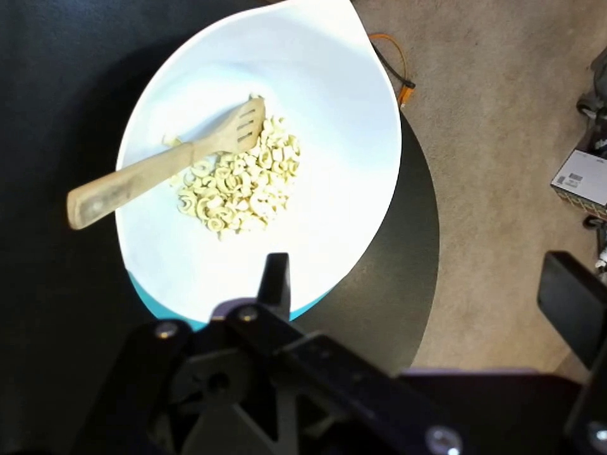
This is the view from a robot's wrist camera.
the slotted wooden spatula located at column 133, row 180–the surface at column 454, row 360 distance (meters) = 2.452
the slotted wooden spatula located at column 133, row 180 camera range (meters) = 0.342
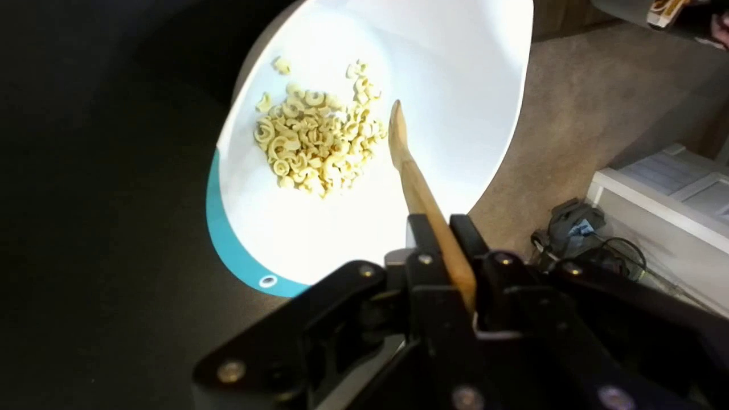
the surface at column 100, row 385–the surface at column 623, row 236 distance (meters) = 2.508
the surface at column 195, row 57 camera range (meters) = 0.379
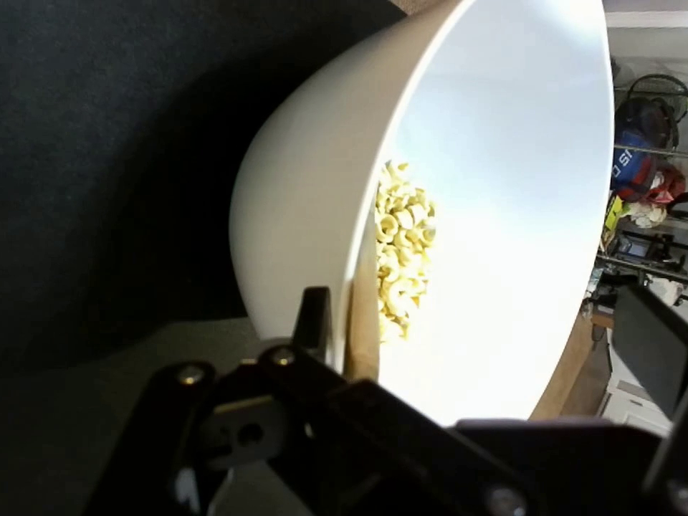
the surface at column 57, row 270–the spatula handle located at column 363, row 309 distance (meters) = 0.173
the spatula handle located at column 363, row 309 camera range (meters) = 0.174
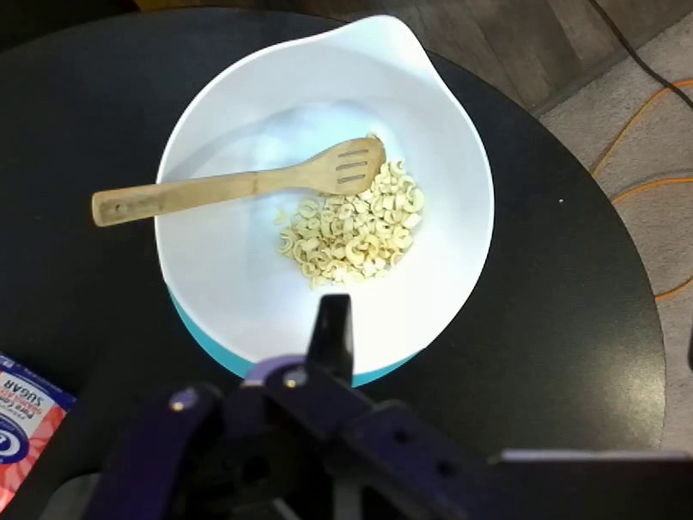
the surface at column 618, row 192–the slotted wooden spatula located at column 225, row 189 distance (meters) = 1.164
the slotted wooden spatula located at column 225, row 189 camera range (meters) = 0.546
